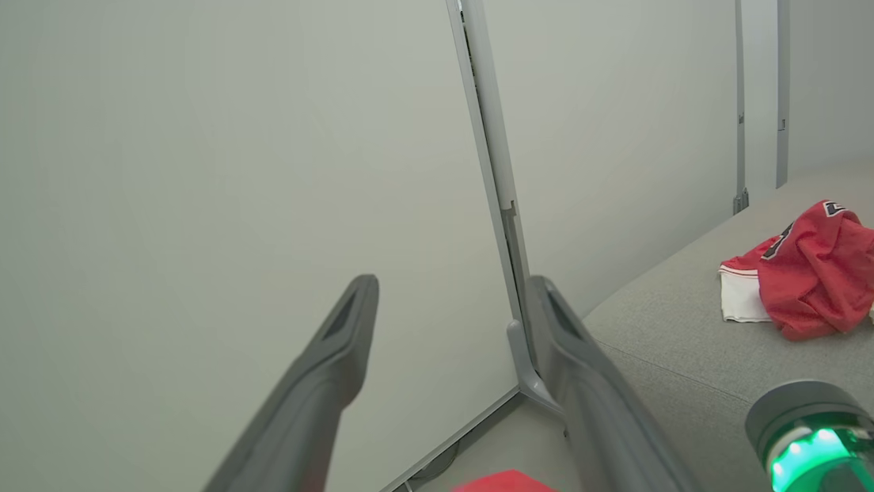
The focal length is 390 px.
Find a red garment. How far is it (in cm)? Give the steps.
Pixel: (814, 264)
Opposite edges: (788, 226), (852, 327)
Apparent size = √((852 - 788)² + (327 - 226)²) = 120 px
True size ≈ 13.1 cm
Distance from the camera = focal length × true size / apparent size = 390 × 13.1 / 120 = 42.6 cm
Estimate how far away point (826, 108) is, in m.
1.19
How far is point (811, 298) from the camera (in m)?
0.43
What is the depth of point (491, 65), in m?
0.74
